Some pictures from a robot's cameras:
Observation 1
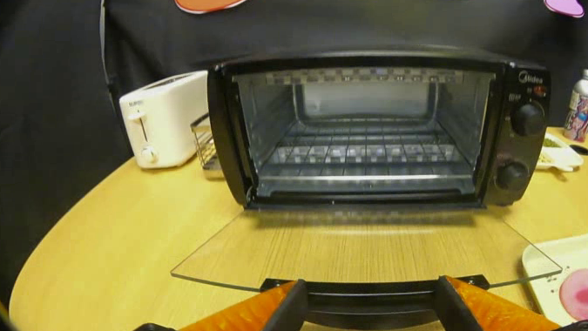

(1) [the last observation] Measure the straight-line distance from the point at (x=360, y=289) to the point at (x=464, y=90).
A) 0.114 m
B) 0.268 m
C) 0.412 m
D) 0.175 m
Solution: B
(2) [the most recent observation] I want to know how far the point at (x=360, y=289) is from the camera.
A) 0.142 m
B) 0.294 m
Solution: A
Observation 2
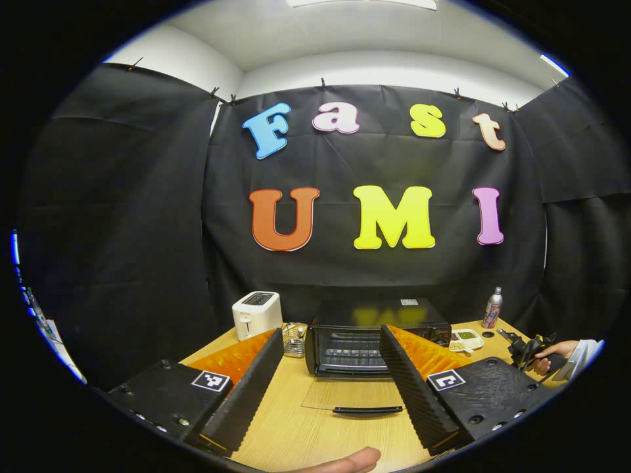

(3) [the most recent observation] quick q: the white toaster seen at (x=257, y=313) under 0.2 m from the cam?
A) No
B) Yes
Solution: A
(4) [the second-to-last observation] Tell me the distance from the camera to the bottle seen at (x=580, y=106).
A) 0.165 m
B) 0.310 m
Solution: B
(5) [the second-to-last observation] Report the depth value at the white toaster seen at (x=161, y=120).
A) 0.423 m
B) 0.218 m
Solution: A
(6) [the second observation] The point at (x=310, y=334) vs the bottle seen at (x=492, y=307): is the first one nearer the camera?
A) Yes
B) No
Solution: A
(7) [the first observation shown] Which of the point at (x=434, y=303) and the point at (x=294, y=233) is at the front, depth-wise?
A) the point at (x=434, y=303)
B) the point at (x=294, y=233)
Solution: A
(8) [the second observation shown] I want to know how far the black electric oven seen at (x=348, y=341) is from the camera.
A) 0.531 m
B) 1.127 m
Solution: A
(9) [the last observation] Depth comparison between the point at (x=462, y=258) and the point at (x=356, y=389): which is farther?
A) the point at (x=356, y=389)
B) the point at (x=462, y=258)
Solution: B
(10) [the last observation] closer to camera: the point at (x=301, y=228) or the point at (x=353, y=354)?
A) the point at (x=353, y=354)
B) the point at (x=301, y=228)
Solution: A
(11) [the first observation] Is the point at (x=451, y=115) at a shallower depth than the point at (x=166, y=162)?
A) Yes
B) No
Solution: A
